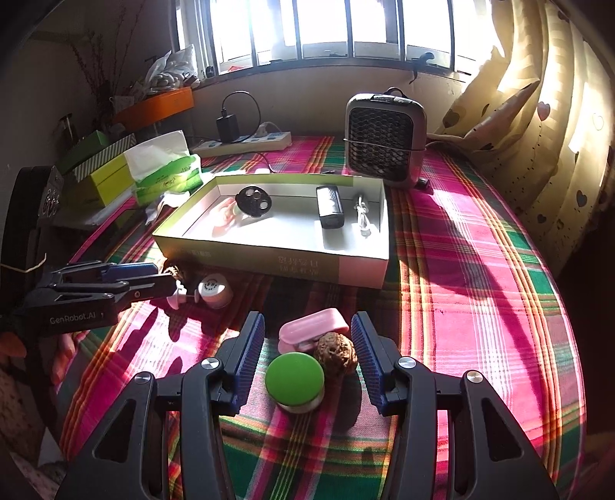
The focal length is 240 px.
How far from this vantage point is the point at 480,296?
0.175 m

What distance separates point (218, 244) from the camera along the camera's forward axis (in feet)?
0.667

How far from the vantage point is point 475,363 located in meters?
0.133

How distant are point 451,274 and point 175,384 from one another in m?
0.233

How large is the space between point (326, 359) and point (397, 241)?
15.8 centimetres

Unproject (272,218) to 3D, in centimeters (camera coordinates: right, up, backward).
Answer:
(-4.0, 4.8, -28.4)

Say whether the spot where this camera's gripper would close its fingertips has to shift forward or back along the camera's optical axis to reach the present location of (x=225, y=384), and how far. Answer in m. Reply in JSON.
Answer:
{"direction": "back", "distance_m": 0.057}

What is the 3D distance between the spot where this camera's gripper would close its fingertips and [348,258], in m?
0.068

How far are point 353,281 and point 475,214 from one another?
0.228 meters

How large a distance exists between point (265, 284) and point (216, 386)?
0.472 feet

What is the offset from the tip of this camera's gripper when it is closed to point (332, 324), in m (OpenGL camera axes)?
(0.017, -0.008, -0.025)

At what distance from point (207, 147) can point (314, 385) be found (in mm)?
593

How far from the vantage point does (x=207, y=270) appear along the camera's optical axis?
230mm

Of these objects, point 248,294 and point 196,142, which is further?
point 196,142

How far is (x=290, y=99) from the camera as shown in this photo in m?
0.556

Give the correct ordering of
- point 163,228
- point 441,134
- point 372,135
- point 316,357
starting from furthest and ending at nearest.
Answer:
point 441,134 > point 372,135 > point 163,228 > point 316,357

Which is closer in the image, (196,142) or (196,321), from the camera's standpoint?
(196,321)

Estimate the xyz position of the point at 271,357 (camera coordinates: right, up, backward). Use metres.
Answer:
(-0.024, -0.072, -0.161)

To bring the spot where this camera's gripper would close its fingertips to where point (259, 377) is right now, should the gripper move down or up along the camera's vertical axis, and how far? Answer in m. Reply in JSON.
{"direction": "down", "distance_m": 0.047}

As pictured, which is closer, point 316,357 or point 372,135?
point 316,357

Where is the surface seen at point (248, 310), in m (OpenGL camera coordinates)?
(-0.048, -0.044, -0.193)

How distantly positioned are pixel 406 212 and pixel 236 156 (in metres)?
0.400

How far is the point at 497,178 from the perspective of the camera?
513 millimetres

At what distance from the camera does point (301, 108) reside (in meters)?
0.567

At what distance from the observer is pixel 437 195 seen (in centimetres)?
30.7

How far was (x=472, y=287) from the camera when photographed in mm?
183

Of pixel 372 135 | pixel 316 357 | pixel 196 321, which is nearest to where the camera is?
pixel 316 357
